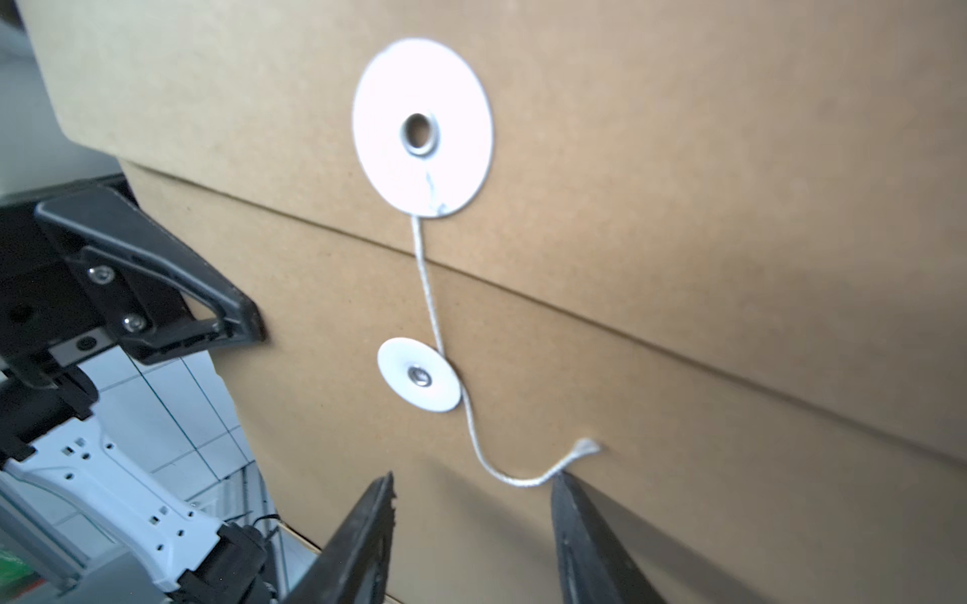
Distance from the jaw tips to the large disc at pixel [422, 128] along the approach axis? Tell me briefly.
Roughly 7 mm.
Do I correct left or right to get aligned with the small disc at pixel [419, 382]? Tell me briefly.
Left, as far as I can tell.
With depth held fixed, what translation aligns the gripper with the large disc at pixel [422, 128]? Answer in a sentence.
You'd go 10 mm to the left and 87 mm up.
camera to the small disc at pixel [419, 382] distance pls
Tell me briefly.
100 mm from the camera.
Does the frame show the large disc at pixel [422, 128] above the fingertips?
Yes.
